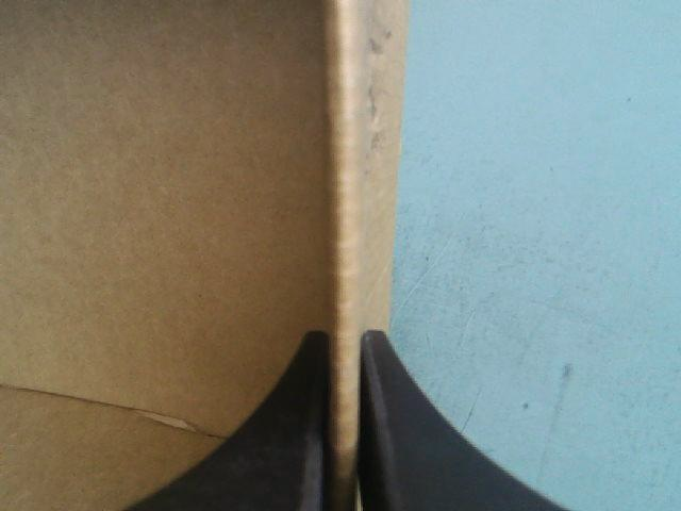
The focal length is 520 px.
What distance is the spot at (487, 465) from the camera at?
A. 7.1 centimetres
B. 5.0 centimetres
A.
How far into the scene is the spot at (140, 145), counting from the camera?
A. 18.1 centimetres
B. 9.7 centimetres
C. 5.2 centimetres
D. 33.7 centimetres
A.
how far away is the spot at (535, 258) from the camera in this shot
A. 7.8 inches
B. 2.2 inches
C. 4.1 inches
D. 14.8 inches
D.
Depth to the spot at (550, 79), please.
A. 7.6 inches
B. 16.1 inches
B.
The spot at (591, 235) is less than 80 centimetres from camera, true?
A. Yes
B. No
A.
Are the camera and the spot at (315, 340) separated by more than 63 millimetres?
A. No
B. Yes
B.
